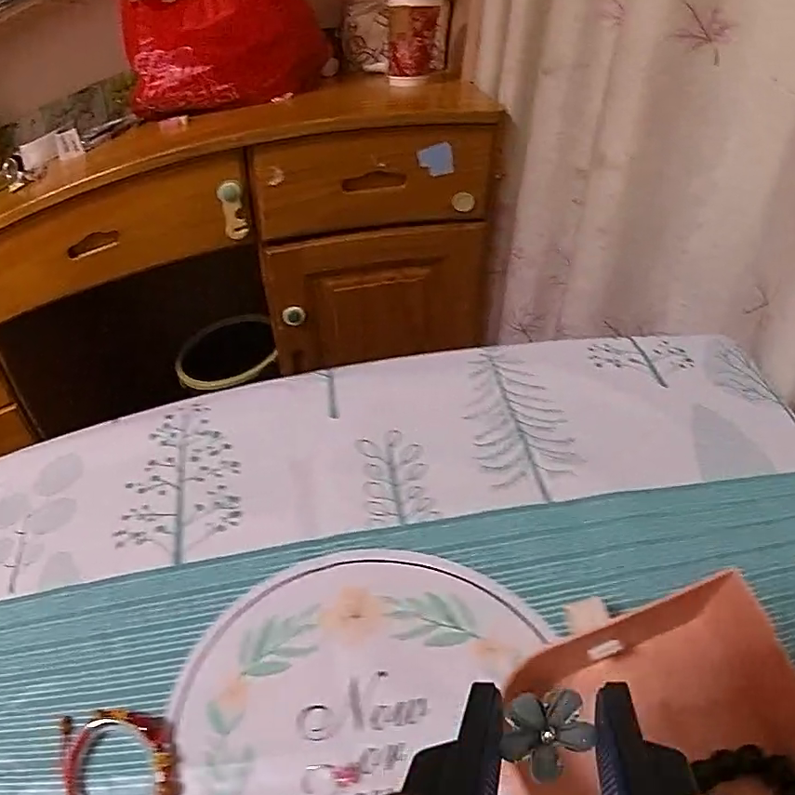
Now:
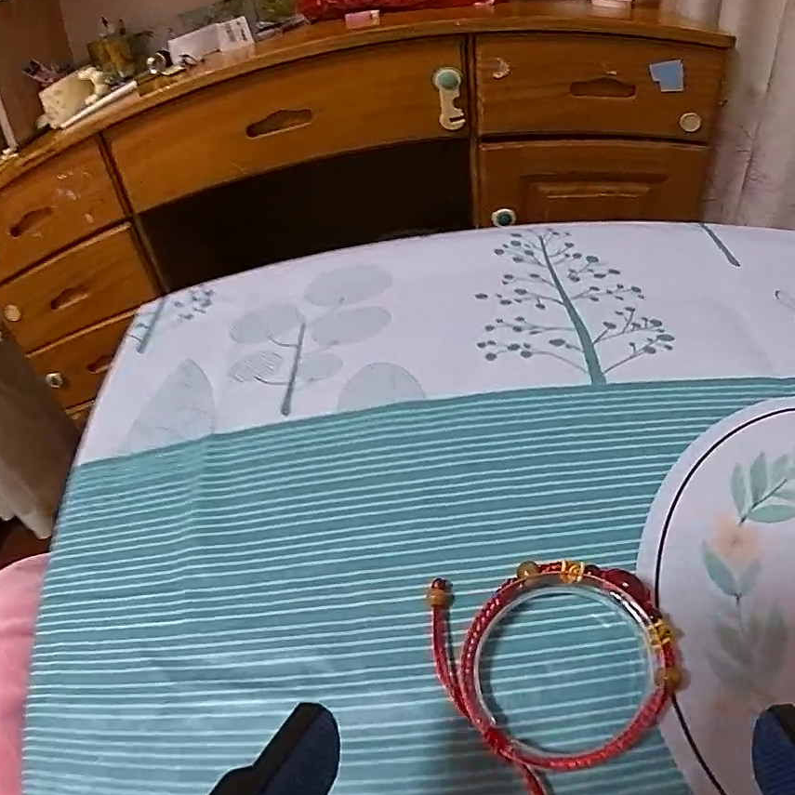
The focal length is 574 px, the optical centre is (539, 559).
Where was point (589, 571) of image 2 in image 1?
[129, 716]
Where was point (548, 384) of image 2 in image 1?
[146, 567]
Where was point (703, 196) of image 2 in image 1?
[488, 269]
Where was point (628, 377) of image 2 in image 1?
[197, 556]
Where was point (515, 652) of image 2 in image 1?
[98, 764]
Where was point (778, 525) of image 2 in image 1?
[268, 678]
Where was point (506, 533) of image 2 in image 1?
[105, 685]
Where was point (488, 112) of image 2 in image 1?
[269, 218]
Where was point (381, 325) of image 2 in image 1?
[67, 516]
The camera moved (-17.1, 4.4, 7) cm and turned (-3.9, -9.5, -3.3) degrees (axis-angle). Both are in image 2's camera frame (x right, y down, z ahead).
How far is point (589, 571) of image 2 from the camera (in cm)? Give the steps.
Match in image 1: (129, 716)
Lens distortion: too large to triangulate
Depth ≈ 17.2 cm
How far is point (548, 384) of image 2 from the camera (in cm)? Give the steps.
Match in image 1: (146, 567)
Lens distortion: too large to triangulate
Depth ≈ 21.9 cm
